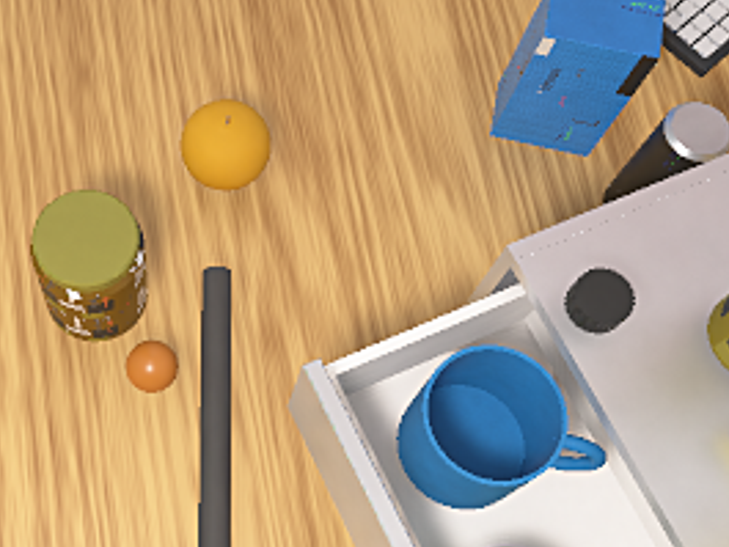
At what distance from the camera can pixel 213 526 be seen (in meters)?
0.794

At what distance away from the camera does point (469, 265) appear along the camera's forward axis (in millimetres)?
943

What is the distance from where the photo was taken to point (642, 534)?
745mm

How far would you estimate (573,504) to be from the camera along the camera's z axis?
745 millimetres

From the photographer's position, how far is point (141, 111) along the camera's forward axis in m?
0.950

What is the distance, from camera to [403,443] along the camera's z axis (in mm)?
722

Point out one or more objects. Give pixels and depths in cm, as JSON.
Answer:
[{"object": "can", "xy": [675, 149], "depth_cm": 86.3}, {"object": "cap", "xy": [601, 300], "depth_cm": 66.7}]
